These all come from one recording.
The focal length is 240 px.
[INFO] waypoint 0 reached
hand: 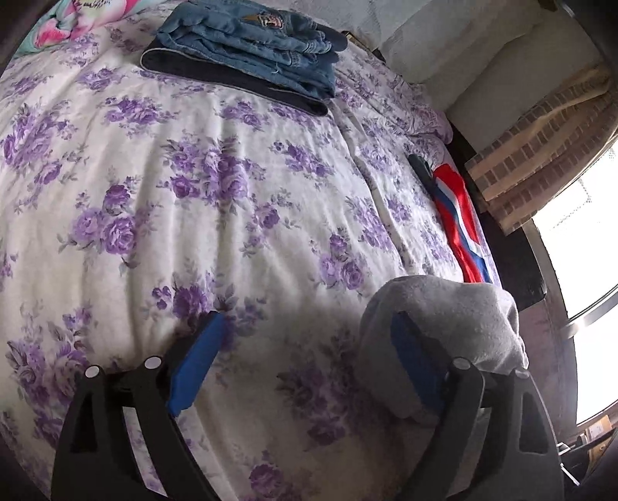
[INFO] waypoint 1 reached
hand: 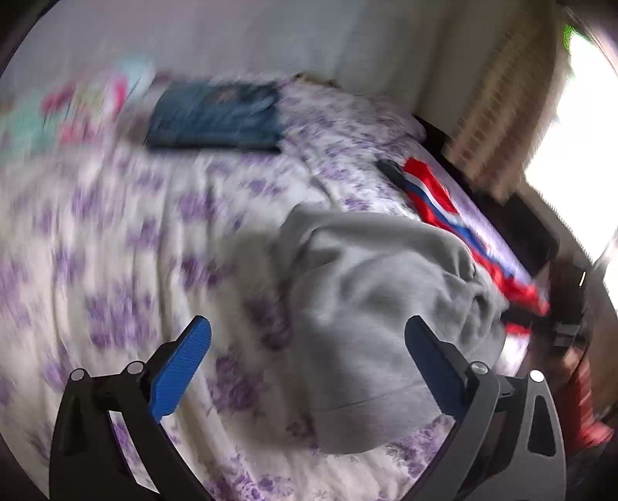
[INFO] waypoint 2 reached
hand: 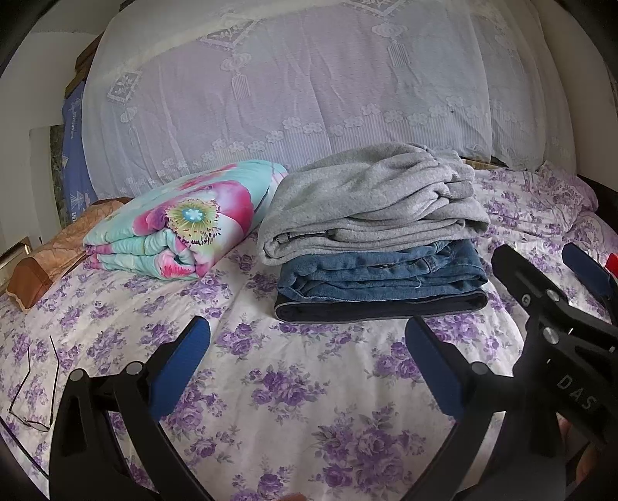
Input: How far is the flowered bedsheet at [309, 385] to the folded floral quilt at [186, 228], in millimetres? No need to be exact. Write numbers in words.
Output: Two hundred sixty-four millimetres
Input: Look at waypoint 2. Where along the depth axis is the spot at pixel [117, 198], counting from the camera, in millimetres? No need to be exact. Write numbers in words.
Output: Six hundred seventy-three millimetres
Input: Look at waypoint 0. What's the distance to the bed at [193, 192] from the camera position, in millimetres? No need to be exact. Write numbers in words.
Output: One hundred thirty-one millimetres
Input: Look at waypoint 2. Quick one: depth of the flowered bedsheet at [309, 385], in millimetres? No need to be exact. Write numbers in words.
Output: One hundred eighty millimetres
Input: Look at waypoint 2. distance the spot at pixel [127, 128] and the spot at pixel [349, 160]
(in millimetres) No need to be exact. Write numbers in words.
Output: Eight hundred fifty-five millimetres
